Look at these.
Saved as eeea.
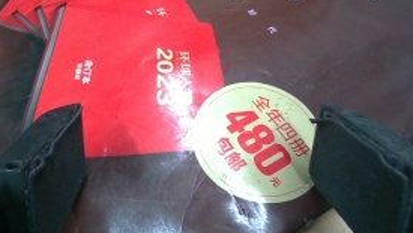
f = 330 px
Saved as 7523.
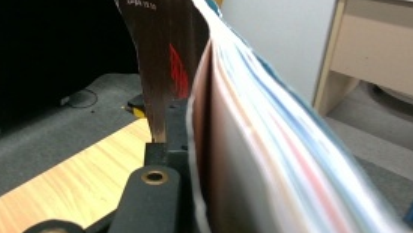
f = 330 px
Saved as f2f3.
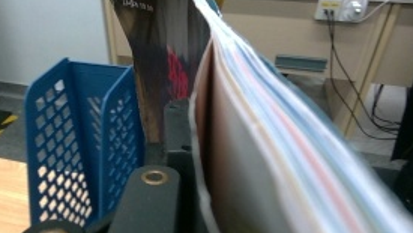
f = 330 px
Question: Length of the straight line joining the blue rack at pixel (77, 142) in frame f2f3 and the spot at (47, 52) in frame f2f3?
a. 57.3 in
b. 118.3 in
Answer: a

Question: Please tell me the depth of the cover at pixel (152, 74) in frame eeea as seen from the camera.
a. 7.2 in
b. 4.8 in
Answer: b

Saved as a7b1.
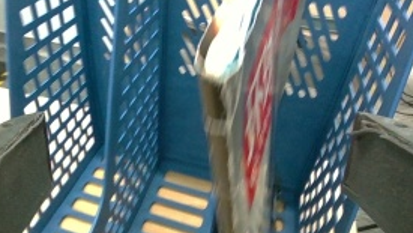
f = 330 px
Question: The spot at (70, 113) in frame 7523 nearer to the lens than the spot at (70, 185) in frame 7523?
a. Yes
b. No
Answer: b

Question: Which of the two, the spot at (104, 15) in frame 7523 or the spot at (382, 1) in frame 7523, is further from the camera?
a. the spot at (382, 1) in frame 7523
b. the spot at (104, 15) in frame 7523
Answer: b

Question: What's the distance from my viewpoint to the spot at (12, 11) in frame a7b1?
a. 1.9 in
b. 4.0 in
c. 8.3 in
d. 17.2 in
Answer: c

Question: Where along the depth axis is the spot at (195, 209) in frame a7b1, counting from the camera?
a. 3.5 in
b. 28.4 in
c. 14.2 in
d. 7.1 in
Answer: c

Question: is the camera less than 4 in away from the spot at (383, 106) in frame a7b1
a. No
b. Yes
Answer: a

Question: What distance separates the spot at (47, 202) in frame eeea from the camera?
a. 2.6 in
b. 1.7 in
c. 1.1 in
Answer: a

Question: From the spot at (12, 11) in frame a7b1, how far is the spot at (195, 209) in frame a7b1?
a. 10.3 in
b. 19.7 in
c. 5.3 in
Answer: a

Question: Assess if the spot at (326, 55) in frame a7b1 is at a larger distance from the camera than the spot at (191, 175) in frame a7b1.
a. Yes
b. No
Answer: b

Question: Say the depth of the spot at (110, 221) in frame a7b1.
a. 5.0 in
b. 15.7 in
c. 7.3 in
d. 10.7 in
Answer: d

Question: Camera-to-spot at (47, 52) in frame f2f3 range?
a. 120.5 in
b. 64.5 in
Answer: b

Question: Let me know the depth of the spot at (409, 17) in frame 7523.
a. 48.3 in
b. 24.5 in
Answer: a

